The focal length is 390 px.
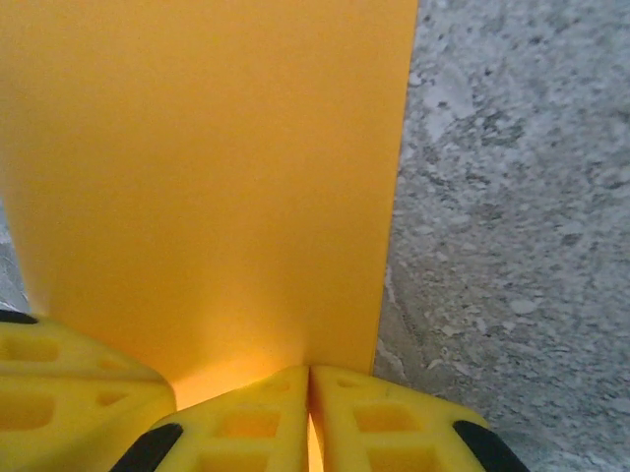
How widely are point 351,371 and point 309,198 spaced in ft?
0.13

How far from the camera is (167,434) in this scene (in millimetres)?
61

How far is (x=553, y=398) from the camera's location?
0.07 meters

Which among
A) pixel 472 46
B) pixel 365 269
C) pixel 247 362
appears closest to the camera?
pixel 472 46

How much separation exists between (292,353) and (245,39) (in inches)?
2.62

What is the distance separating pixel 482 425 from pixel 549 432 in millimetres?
18

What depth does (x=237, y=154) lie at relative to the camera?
7.7cm

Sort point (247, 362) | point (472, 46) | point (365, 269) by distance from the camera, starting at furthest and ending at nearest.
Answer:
point (247, 362) > point (365, 269) > point (472, 46)

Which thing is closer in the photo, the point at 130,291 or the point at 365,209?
the point at 365,209

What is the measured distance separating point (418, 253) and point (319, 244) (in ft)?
0.06

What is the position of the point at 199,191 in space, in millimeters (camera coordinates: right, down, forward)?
(-26, -10, 84)

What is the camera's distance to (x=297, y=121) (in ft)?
0.23

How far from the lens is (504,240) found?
62 mm

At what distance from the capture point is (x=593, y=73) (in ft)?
0.16

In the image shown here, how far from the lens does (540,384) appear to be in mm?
68

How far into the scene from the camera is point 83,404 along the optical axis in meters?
0.07

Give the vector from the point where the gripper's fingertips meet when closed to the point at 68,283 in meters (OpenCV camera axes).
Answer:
(-0.074, -0.021, 0.019)

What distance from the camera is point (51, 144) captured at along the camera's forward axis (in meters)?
0.10

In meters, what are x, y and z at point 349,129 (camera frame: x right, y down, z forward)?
(0.006, -0.019, 0.067)

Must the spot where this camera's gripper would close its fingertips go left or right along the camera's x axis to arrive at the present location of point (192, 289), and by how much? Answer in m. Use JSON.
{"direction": "left", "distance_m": 0.032}

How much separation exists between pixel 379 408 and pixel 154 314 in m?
0.07

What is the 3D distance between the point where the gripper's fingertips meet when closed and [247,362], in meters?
0.02

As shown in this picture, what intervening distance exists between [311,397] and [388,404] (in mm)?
18

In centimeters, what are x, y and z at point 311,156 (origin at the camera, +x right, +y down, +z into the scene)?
(-0.1, -1.5, 7.1)

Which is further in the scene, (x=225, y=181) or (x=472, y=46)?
(x=225, y=181)

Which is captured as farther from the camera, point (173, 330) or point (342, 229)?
point (173, 330)

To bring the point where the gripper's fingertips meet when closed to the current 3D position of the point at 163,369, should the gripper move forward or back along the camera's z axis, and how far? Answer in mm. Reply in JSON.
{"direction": "forward", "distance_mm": 18}
